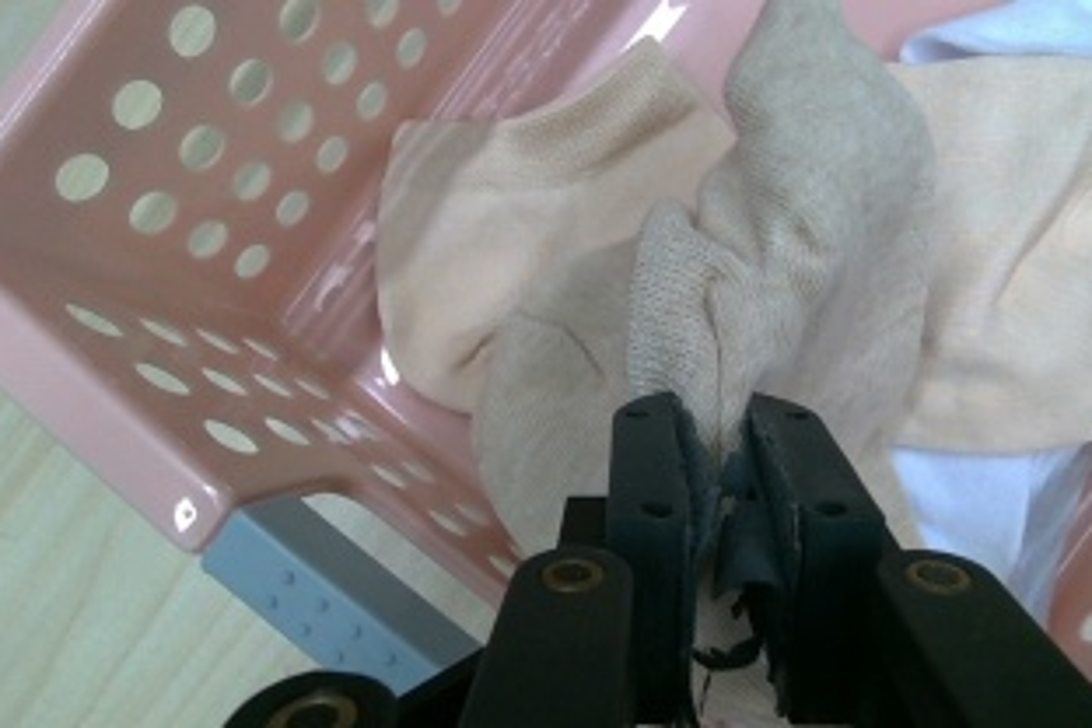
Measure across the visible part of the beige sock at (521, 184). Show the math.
Real size ≈ 9.2 cm
Endpoints: (382, 322), (659, 49)
Size in pixels = √((659 - 382)² + (322 - 49)²) = 389 px
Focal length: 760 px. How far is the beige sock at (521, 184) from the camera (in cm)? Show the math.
Depth = focal length · real size / size in pixels = 760 · 9.2 / 389 = 18.0 cm
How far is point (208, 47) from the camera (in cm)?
12.8
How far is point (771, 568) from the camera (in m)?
0.085
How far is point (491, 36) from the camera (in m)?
0.185
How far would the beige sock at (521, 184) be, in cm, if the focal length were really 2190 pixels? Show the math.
Depth = focal length · real size / size in pixels = 2190 · 9.2 / 389 = 51.8 cm
